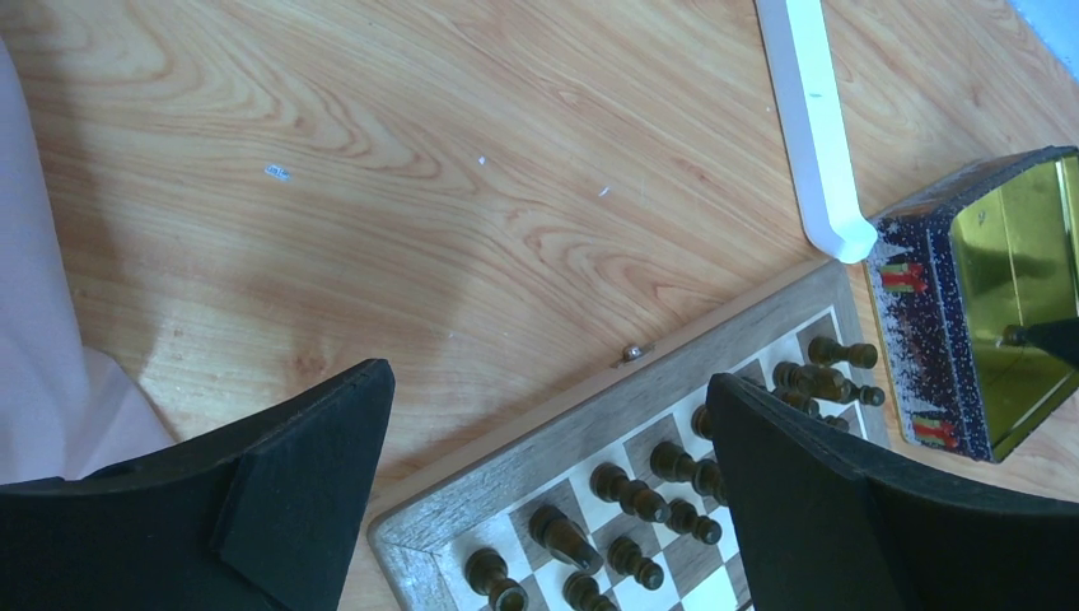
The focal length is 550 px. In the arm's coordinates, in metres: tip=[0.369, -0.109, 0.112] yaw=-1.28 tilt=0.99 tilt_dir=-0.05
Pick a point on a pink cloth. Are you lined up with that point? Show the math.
Pink cloth: at (80, 423)
Spot straight below the gripper: (443, 357)
Gap right in the image ~ -0.115 m
Gap up in the image ~ -0.016 m
Image right, in the arm's axes = (cos(yaw), sin(yaw)) = (cos(-1.28), sin(-1.28)) = (0.287, -0.958)
Image up, in the arm's axes = (-sin(yaw), cos(yaw)) = (0.958, 0.287)
Move = gap right * image right + gap up * image up = -0.115 * (0.287, -0.958) + (-0.016) * (0.958, 0.287) = (-0.048, 0.106) m
Target = tip + move = (0.369, -0.109) + (-0.048, 0.106) = (0.321, -0.003) m
Length of the move = sqrt((-0.048)**2 + 0.106**2) = 0.116 m
Lined up (within 0.02 m)? 0.116 >= 0.02, so no
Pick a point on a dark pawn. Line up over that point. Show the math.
Dark pawn: at (641, 503)
Spot straight below the gripper: (443, 357)
Gap right in the image ~ 0.065 m
Gap up in the image ~ -0.054 m
Image right, in the arm's axes = (cos(yaw), sin(yaw)) = (cos(-1.28), sin(-1.28)) = (0.287, -0.958)
Image up, in the arm's axes = (-sin(yaw), cos(yaw)) = (0.958, 0.287)
Move = gap right * image right + gap up * image up = 0.065 * (0.287, -0.958) + (-0.054) * (0.958, 0.287) = (-0.033, -0.078) m
Target = tip + move = (0.369, -0.109) + (-0.033, -0.078) = (0.336, -0.187) m
Length of the move = sqrt((-0.033)**2 + (-0.078)**2) = 0.085 m
Lined up before moving (within 0.02 m)? 0.085 >= 0.02, so no
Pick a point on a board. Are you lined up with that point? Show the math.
Board: at (454, 512)
Spot straight below the gripper: (443, 357)
Gap right in the image ~ 0.000 m
Gap up in the image ~ -0.060 m
Image right, in the arm's axes = (cos(yaw), sin(yaw)) = (cos(-1.28), sin(-1.28)) = (0.287, -0.958)
Image up, in the arm's axes = (-sin(yaw), cos(yaw)) = (0.958, 0.287)
Move = gap right * image right + gap up * image up = 0.000 * (0.287, -0.958) + (-0.060) * (0.958, 0.287) = (-0.057, -0.017) m
Target = tip + move = (0.369, -0.109) + (-0.057, -0.017) = (0.312, -0.126) m
Length of the move = sqrt((-0.057)**2 + (-0.017)**2) = 0.059 m
Lined up (within 0.02 m)? 0.059 >= 0.02, so no
